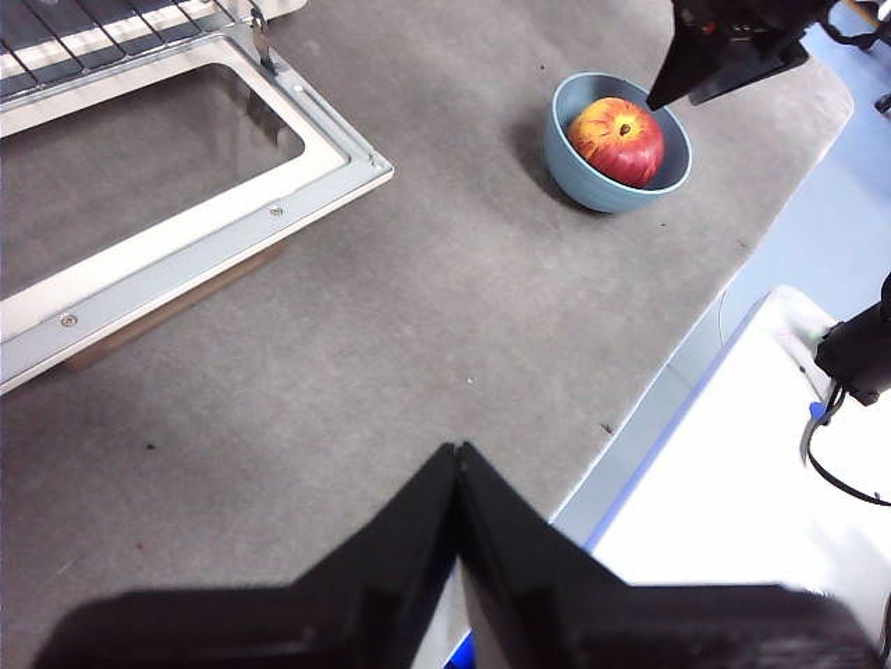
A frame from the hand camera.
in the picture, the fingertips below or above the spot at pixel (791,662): above
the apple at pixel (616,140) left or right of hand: right
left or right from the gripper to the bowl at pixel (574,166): right
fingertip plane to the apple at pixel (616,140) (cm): 38.4
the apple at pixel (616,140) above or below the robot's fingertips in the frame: above
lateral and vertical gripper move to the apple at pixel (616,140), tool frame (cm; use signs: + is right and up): (11.7, 4.2)
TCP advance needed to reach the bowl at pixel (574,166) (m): 0.369
